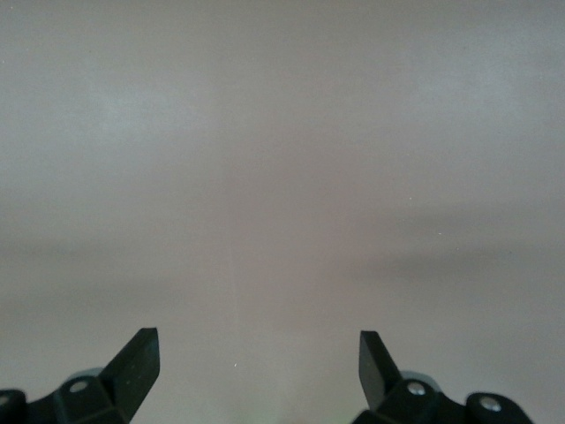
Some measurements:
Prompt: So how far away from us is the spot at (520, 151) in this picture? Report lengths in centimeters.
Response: About 54.4cm

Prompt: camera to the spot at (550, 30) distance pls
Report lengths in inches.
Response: About 20.1in

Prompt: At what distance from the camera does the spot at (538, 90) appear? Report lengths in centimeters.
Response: About 52.6cm

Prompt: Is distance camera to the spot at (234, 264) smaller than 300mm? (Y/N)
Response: N

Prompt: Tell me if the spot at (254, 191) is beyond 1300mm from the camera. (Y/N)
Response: N

